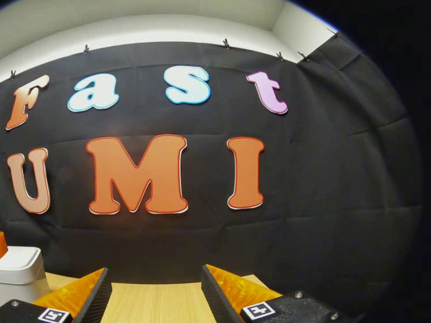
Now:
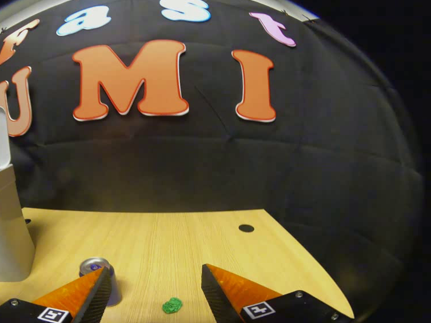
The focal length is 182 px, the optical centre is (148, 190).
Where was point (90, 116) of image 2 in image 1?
[104, 211]
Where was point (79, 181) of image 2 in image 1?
[92, 260]
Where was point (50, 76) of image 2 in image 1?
[65, 162]
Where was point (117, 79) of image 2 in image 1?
[127, 178]
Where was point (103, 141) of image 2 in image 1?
[115, 231]
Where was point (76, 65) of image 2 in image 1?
[90, 156]
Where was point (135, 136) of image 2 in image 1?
[142, 229]
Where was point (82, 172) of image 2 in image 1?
[95, 254]
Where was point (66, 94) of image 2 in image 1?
[80, 183]
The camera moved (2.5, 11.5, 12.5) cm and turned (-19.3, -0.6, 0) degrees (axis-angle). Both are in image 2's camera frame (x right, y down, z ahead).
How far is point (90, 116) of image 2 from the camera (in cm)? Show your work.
Match in image 1: (104, 211)
Lens distortion: too large to triangulate
Depth by eye ≈ 48.0 cm
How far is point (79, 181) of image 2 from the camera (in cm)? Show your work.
Match in image 1: (92, 260)
Lens distortion: too large to triangulate
Depth by eye ≈ 58.7 cm
